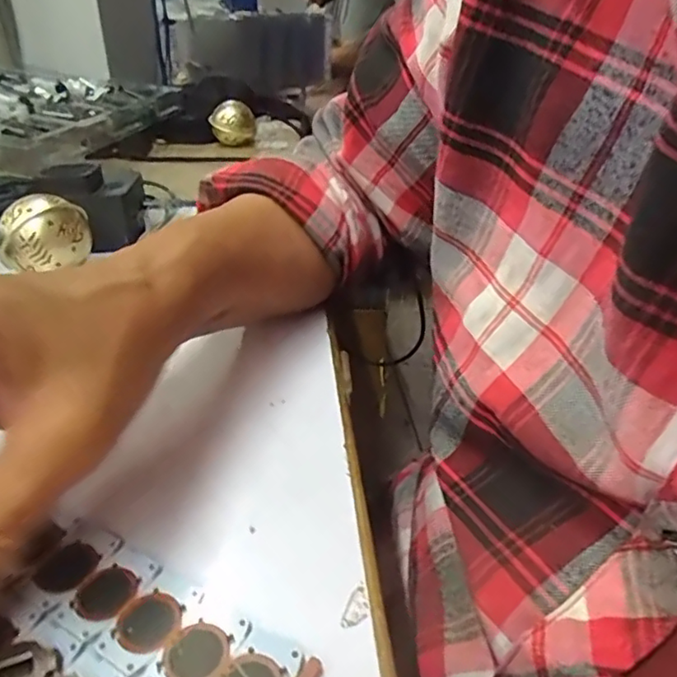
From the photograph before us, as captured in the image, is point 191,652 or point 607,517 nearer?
point 191,652

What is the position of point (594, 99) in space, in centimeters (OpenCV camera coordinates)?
(8.6, -8.0, 19.7)

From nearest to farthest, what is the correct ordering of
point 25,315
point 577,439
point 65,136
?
point 25,315
point 577,439
point 65,136

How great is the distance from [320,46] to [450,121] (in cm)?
117.4

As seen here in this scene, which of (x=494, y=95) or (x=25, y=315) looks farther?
(x=494, y=95)

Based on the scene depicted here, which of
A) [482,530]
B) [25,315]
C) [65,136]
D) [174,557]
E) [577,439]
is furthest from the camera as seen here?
[65,136]

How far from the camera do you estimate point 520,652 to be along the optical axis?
19.1 cm

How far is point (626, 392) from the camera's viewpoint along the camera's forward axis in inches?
6.95

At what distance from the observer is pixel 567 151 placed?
0.206 meters

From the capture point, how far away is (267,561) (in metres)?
0.184

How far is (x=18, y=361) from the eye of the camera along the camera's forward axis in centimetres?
15.2

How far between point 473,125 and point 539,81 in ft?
0.098

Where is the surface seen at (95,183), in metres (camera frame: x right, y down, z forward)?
(-0.179, -0.114, 0.413)

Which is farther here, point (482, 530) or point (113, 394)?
point (482, 530)

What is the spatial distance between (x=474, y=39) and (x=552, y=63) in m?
0.031

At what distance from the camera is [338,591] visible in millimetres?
176

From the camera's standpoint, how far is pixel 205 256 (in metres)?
0.222

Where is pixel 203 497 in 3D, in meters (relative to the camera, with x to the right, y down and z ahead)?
(-0.051, 0.059, 0.211)

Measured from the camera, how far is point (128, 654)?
0.155m

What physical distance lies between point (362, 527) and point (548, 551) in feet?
0.239

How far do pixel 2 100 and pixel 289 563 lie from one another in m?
0.634

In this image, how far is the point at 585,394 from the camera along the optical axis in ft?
0.682

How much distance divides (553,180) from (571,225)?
1.7 cm
